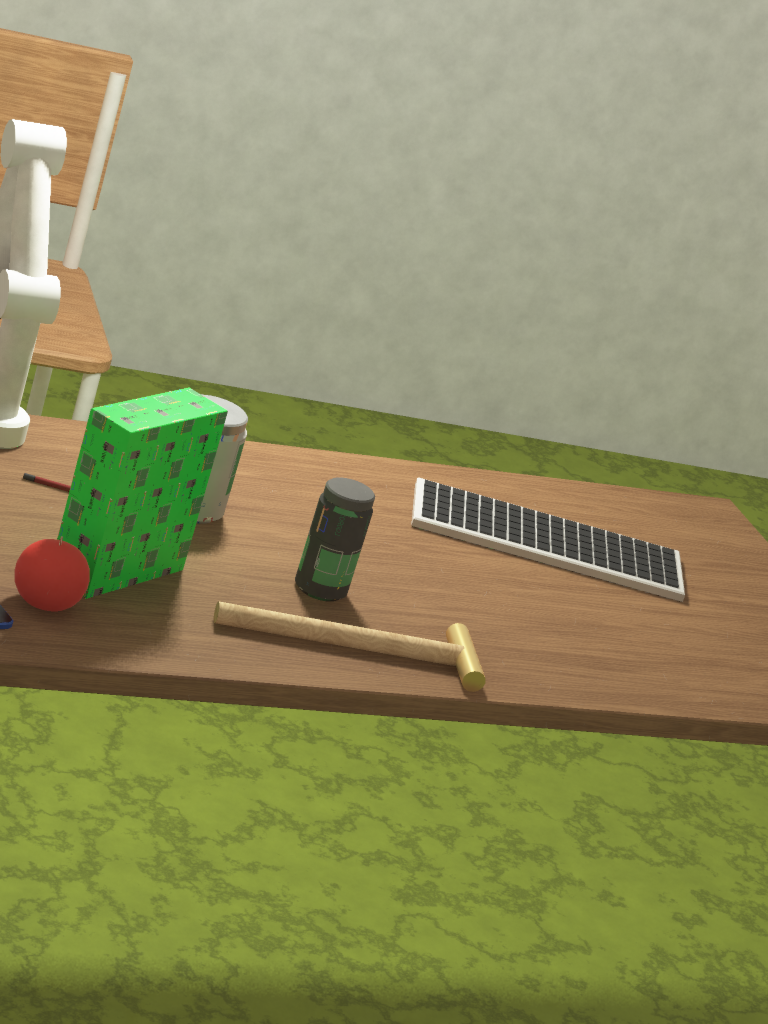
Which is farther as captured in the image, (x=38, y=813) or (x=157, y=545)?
(x=38, y=813)

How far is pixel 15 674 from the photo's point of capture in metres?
2.750

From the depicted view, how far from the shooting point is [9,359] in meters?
3.155

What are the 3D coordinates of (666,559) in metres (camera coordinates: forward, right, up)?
(3.419, 0.365, -0.061)

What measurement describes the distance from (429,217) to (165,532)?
8.638 ft

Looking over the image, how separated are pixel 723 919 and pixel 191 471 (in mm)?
1608

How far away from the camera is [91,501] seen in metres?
2.881

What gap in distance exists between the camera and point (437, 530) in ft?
10.916

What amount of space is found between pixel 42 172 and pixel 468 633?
750mm

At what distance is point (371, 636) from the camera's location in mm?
2976

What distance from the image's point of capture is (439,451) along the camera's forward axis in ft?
18.340

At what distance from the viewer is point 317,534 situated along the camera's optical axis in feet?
9.980

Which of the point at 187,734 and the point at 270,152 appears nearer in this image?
the point at 187,734

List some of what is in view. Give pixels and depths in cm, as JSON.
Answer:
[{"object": "hammer", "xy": [363, 638], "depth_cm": 297.3}, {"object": "jar", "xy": [335, 539], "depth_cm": 303.3}]

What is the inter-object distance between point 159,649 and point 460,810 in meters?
1.498

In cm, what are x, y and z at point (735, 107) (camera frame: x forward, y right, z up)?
(554.2, 73.6, 84.7)

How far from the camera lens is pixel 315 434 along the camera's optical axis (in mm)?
5484

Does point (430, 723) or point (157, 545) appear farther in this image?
point (430, 723)
